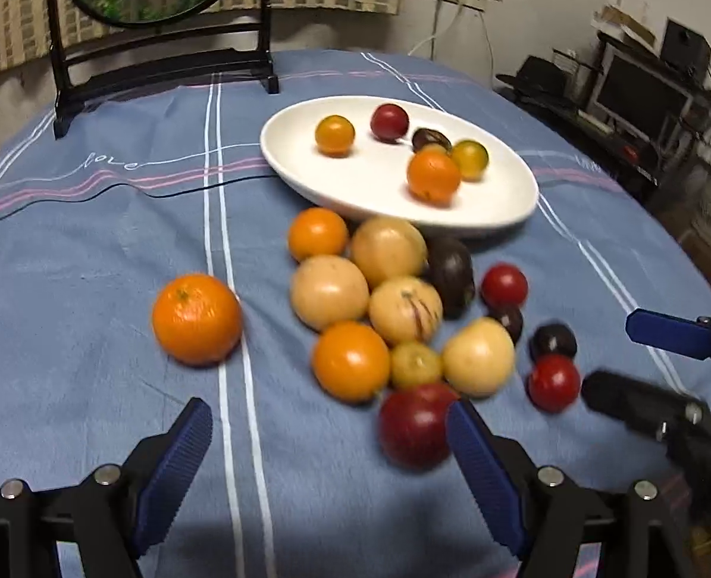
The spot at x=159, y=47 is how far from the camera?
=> 85.8 centimeters
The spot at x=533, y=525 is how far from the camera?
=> 6.1 centimeters
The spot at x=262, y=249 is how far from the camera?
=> 24.4 centimeters
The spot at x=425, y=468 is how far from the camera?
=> 14.0 centimeters
